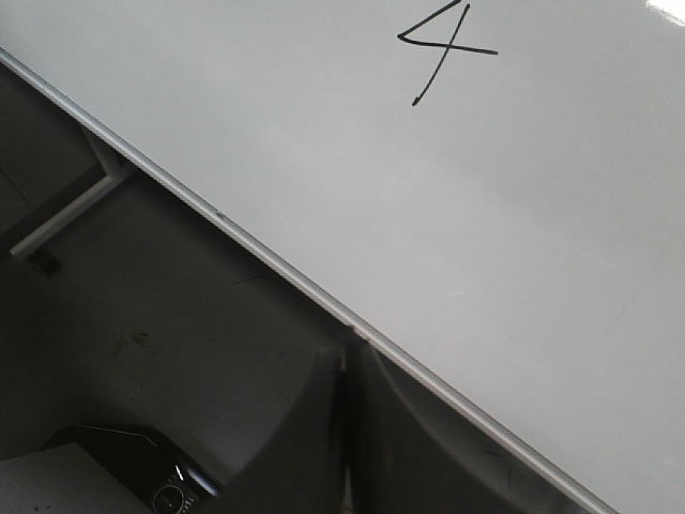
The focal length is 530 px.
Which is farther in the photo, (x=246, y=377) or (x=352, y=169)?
(x=246, y=377)

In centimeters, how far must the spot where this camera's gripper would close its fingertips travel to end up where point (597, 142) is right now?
31.0

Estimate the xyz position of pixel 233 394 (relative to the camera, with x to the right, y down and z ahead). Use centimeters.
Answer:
(-23.1, 32.9, 116.2)

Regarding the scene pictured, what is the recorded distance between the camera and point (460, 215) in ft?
1.377

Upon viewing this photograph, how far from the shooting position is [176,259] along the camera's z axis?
4.284 ft

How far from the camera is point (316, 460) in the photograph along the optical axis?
0.071 meters

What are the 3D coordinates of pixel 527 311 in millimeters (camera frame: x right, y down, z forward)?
(148, 52, 418)

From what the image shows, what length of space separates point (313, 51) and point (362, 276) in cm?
20.0

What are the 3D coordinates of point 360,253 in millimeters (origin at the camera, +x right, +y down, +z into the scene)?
(19, 8, 478)

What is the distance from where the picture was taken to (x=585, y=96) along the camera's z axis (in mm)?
350

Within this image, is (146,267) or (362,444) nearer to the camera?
(362,444)

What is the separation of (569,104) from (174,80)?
363mm

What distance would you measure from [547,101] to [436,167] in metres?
0.093

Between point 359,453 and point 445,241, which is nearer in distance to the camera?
point 359,453

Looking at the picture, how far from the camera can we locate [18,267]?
4.180 feet

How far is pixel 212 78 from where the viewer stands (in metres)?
0.498

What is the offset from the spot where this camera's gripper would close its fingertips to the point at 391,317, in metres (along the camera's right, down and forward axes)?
(0.045, 0.035, 0.367)

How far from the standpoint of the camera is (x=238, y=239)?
1.779ft

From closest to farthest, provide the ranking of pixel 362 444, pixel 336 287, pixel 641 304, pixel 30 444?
pixel 362 444, pixel 641 304, pixel 336 287, pixel 30 444

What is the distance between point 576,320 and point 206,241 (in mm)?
1065

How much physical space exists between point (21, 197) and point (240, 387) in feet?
2.205

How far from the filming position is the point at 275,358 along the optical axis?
120.4 cm

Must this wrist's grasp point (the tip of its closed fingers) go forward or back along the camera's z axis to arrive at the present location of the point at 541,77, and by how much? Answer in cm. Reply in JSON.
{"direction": "forward", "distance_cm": 24.4}

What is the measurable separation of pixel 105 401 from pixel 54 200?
502mm

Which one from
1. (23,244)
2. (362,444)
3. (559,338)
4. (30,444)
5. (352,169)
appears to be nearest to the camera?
(362,444)

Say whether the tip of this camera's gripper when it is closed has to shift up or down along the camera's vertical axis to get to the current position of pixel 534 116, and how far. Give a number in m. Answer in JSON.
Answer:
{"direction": "up", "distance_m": 0.122}

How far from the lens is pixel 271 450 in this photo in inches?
2.95
